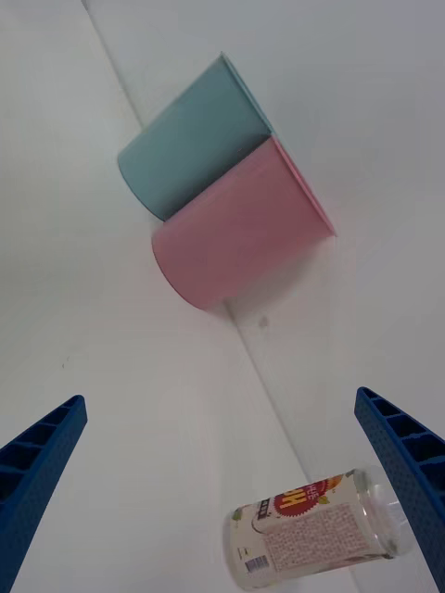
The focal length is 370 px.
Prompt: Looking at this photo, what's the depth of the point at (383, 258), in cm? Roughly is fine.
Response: 54 cm.

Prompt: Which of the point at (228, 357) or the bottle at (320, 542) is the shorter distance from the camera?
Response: The bottle at (320, 542).

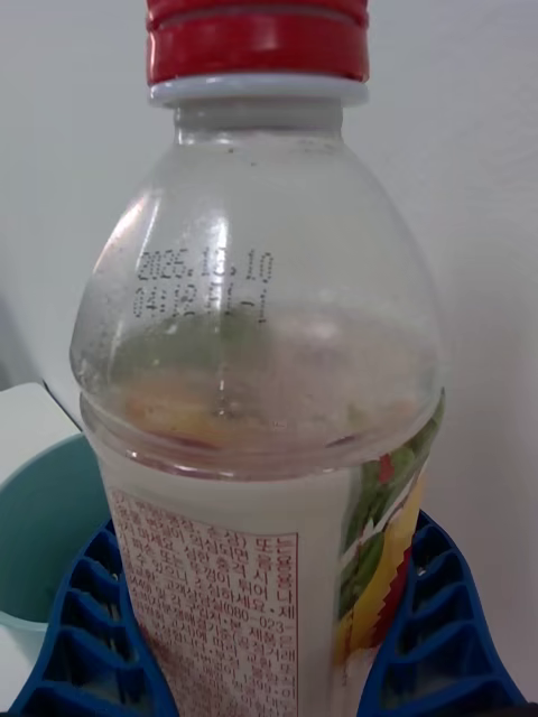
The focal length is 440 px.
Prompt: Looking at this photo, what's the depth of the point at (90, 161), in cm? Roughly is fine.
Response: 32 cm.

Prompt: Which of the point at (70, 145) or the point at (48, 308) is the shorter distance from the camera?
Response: The point at (70, 145).

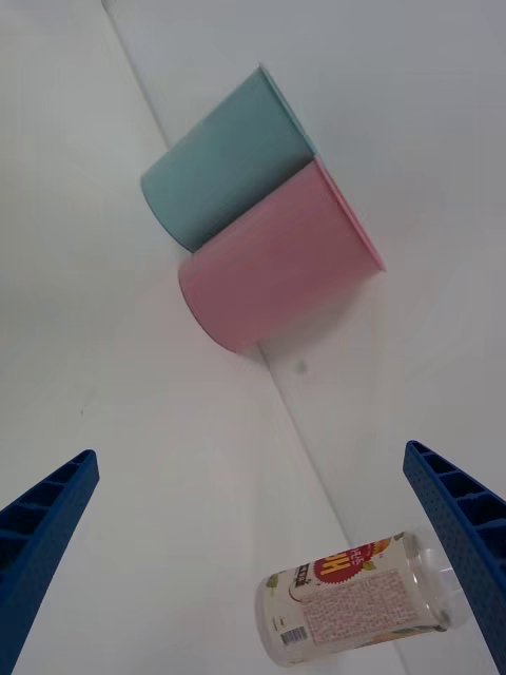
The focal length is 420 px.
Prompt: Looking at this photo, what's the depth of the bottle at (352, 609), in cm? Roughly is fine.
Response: 32 cm.

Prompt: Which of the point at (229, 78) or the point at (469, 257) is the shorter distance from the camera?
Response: The point at (469, 257).

